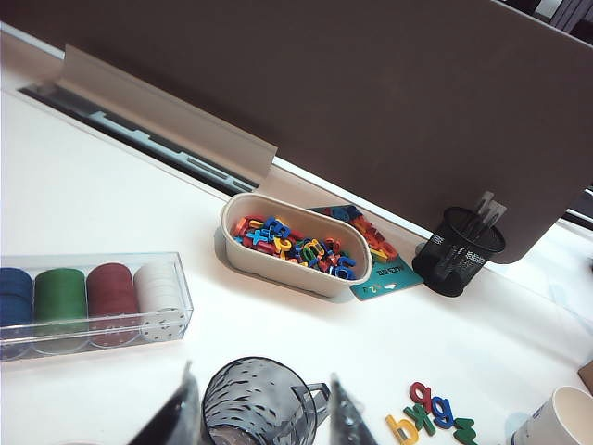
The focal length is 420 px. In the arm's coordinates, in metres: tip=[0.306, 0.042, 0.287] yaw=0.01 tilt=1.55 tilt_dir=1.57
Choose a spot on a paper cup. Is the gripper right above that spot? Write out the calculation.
Paper cup: at (562, 421)
Spot straight below the gripper: below the image
Error right in the image ≈ 0.351 m
Error up in the image ≈ 0.186 m
Image right, in the arm's axes = (cos(yaw), sin(yaw)) = (cos(0.01), sin(0.01)) = (1.000, 0.010)
Image up, in the arm's axes = (-sin(yaw), cos(yaw)) = (-0.010, 1.000)
Move = error right * image right + error up * image up = 0.351 * (1.000, 0.010) + 0.186 * (-0.010, 1.000) = (0.349, 0.190) m
Target = tip + move = (0.306, 0.042) + (0.349, 0.190) = (0.655, 0.232) m
Length of the move = sqrt(0.349^2 + 0.190^2) = 0.397 m
Lined up (within 0.02 m)? 0.397 >= 0.02, so no
